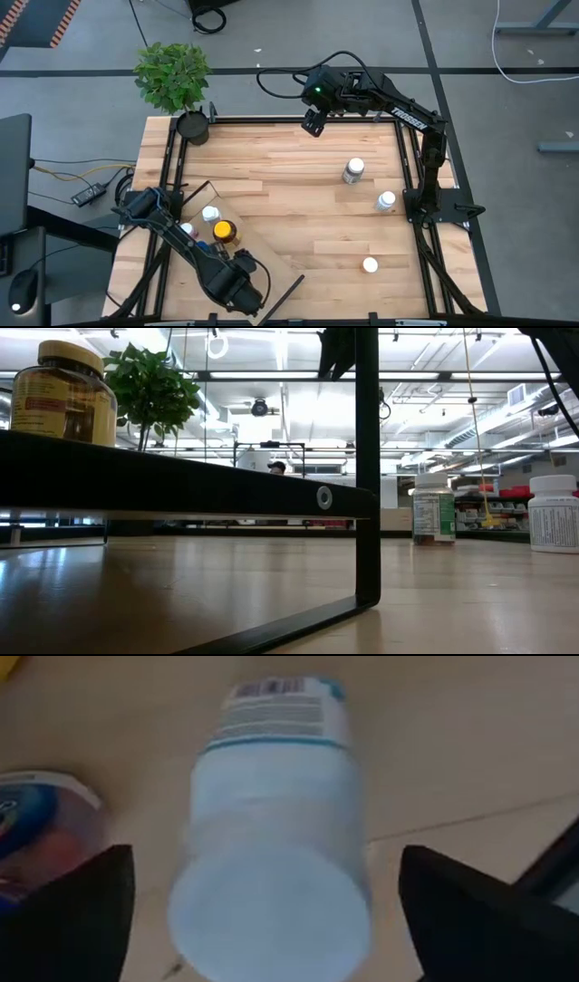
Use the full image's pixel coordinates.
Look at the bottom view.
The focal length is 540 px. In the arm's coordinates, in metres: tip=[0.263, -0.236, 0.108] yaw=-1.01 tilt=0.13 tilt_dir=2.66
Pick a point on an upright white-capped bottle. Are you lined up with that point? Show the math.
Upright white-capped bottle: at (270, 866)
Where the gripper would land: (273, 873)
Error right in the picture ≈ 0.000 m
Error up in the picture ≈ 0.009 m
Picture right, in the arm's axes = (cos(yaw), sin(yaw)) = (cos(-1.01), sin(-1.01)) = (0.532, -0.847)
Picture up, in the arm's axes = (-sin(yaw), cos(yaw)) = (0.847, 0.532)
Move = error right · picture right + error up · picture up = 0.000 · (0.532, -0.847) + 0.009 · (0.847, 0.532) = (0.008, 0.005) m
New position = tip + move = (0.263, -0.236) + (0.008, 0.005) = (0.271, -0.231) m
Distance to move = √(0.008² + 0.005²) = 0.009 m
Lined up (within 0.02 m)? 0.009 < 0.02, so yes
